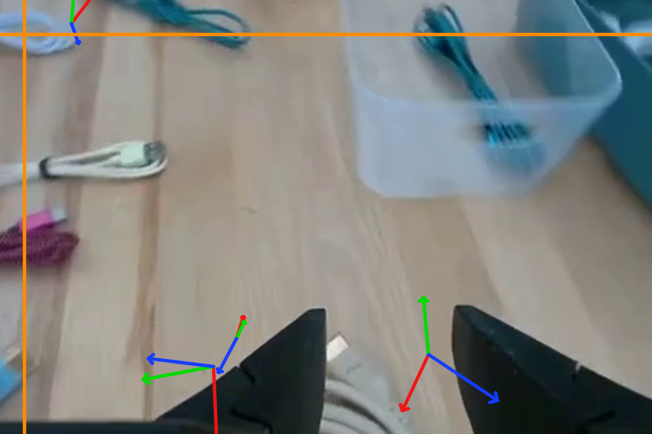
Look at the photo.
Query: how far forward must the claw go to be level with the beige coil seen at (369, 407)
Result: 3.6 in
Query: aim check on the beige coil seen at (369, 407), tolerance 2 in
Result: no
